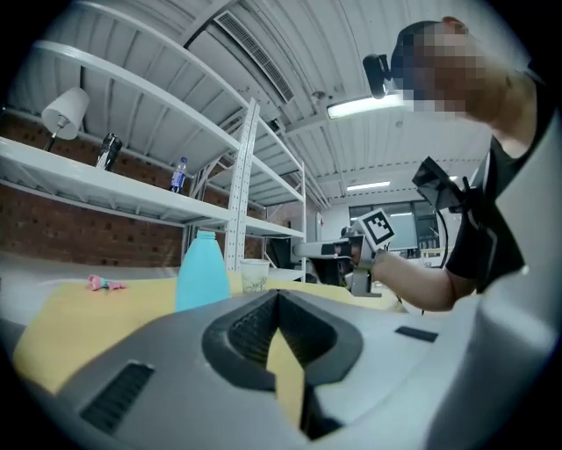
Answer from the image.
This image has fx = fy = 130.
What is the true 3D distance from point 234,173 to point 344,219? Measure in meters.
4.850 meters.
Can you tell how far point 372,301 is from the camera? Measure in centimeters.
23.0 centimeters.
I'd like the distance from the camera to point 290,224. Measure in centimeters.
253.5 centimeters.
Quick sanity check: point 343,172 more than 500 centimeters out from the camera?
Nope.
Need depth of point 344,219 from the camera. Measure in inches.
185.4 inches.
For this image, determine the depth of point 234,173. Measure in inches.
26.0 inches.
